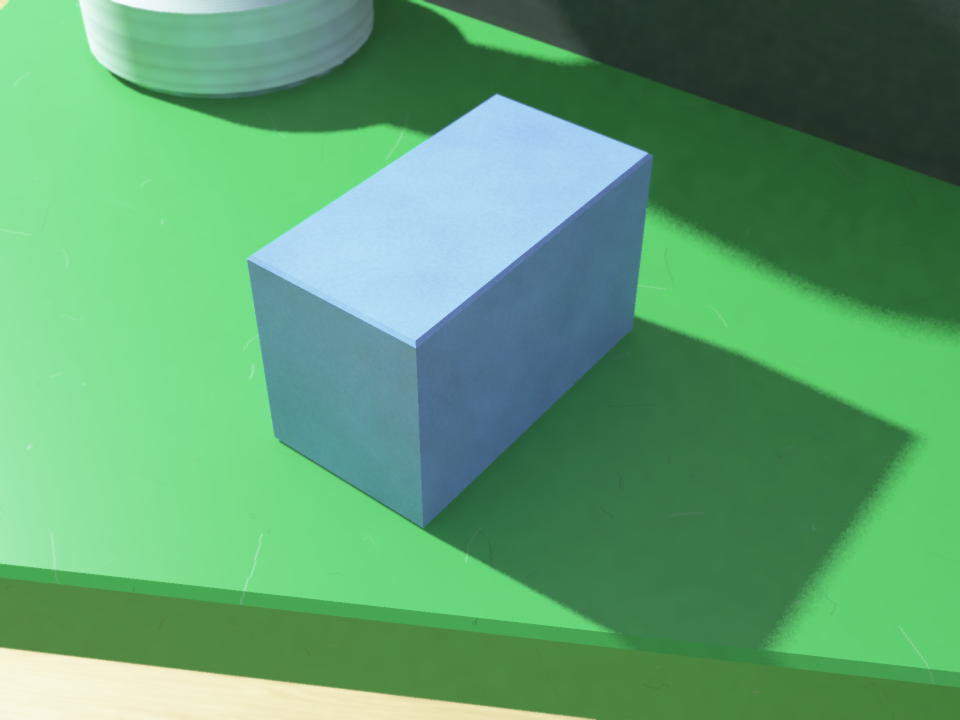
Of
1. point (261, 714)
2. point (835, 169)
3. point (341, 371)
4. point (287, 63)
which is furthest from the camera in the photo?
point (261, 714)

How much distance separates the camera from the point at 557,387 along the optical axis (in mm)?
278

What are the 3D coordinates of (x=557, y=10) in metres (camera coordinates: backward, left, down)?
(-0.404, -0.026, -0.117)

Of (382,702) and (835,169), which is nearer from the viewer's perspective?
(835,169)

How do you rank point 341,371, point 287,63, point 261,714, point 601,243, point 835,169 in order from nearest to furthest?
point 341,371 < point 601,243 < point 835,169 < point 287,63 < point 261,714

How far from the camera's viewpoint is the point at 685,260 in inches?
12.72

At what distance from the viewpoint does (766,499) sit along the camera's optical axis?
0.852ft

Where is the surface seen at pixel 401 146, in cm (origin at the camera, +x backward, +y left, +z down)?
(-36.5, 2.4, -6.5)

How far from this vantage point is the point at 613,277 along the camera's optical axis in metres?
0.278

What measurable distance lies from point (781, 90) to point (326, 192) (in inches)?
5.62

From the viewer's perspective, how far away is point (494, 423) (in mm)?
259

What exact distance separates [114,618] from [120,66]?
0.204m

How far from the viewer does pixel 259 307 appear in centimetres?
24.5

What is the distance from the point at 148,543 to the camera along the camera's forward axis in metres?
0.250

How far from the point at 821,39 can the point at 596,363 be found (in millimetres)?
133

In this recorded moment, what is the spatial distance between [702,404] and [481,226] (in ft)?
0.241

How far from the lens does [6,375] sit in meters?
0.288

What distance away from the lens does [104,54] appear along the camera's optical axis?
0.389 meters

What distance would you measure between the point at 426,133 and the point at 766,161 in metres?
0.103

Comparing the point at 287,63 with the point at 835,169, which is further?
the point at 287,63

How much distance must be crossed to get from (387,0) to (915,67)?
0.631 ft

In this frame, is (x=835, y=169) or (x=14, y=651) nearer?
(x=835, y=169)

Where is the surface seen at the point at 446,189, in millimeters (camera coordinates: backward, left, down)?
(-256, 7, -36)
